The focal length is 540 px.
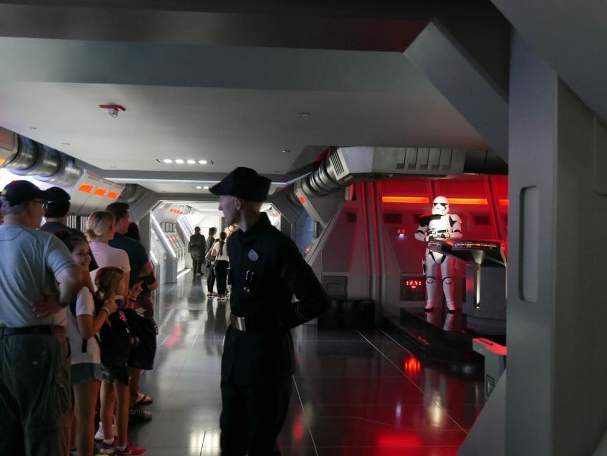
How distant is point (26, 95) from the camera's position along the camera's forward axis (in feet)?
16.7

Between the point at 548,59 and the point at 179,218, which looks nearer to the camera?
the point at 548,59

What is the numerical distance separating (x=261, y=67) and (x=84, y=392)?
242cm

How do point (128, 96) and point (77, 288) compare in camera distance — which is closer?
point (77, 288)

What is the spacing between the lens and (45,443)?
8.78ft

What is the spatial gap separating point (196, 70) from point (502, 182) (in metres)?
9.52

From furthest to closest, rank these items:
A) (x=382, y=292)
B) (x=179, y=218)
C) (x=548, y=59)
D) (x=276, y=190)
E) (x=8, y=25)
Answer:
(x=179, y=218) > (x=276, y=190) > (x=382, y=292) > (x=8, y=25) > (x=548, y=59)

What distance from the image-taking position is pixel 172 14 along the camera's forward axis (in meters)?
2.36

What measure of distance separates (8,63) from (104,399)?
2.50m

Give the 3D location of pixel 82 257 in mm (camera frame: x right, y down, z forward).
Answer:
(-1359, 179, 3340)

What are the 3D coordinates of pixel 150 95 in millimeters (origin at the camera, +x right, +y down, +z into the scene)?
(-1401, -1214, 4961)

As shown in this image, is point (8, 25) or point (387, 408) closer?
point (8, 25)

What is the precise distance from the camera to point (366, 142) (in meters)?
7.25

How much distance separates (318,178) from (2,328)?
894 centimetres

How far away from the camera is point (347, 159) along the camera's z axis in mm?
8773

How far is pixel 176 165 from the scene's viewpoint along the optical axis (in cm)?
991

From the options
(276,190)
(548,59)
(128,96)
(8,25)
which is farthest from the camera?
(276,190)

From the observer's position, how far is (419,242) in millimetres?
11273

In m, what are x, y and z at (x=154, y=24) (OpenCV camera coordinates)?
(-0.68, -0.93, 2.47)

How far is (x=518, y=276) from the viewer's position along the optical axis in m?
2.19

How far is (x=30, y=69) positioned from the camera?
3.88 meters

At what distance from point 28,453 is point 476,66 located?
9.15 ft

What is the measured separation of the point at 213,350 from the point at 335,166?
12.6 ft
